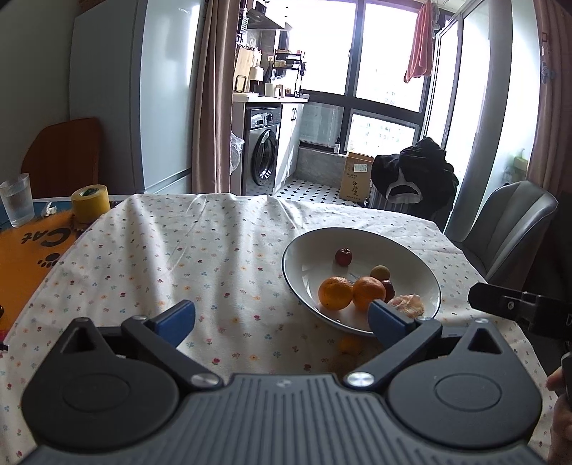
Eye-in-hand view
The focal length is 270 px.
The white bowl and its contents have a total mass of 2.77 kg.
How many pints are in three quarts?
There are six pints in three quarts.

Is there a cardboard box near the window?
Yes, a cardboard box is on the floor near the window.

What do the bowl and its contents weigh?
The bowl and its contents weigh 2.77 kg.

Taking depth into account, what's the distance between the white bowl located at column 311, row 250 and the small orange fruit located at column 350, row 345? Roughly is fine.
16 centimeters

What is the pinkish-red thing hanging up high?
A hanging cloth.

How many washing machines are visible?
Just one.

